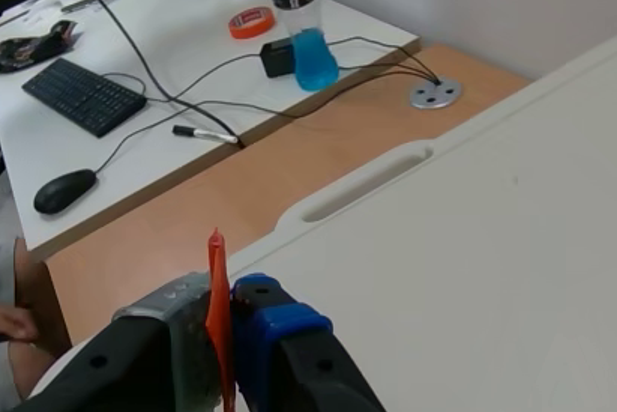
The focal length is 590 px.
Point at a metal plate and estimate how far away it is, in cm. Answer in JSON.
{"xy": [430, 95], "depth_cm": 83.0}
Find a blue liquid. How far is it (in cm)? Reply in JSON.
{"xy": [316, 68], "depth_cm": 90.1}
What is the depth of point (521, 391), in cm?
27.5
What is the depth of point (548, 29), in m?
0.716
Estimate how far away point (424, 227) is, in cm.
36.0
